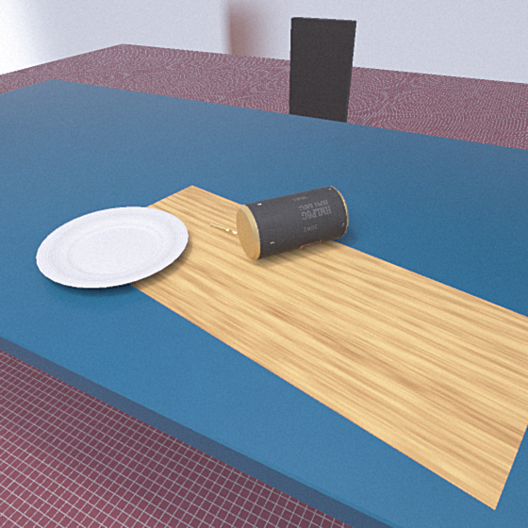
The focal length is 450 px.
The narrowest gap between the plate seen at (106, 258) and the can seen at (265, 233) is 2.4 in.
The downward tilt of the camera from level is 36 deg.
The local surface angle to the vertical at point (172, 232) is 78 deg.
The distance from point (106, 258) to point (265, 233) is 7.7 in.
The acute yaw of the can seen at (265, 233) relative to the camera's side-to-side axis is 24 deg.
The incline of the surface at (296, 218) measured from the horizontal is 51 deg.
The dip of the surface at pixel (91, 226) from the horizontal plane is 18 deg.
